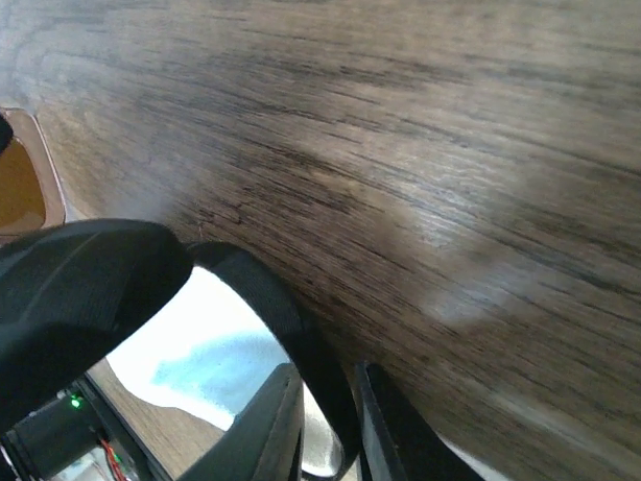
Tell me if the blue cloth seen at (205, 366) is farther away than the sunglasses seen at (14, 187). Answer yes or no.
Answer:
no
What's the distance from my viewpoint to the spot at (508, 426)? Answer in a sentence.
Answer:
As far as I can tell, the spot at (508, 426) is 7.4 cm from the camera.
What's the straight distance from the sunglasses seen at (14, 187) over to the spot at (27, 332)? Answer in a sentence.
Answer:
The vector from the sunglasses seen at (14, 187) to the spot at (27, 332) has a length of 17.4 cm.
